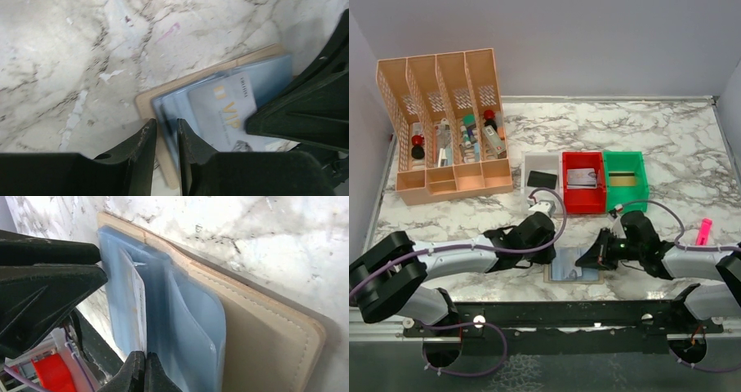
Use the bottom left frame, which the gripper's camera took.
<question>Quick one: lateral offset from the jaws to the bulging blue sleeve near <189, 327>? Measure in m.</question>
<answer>Roughly 0.021m to the right for the bulging blue sleeve near <189, 327>.</answer>
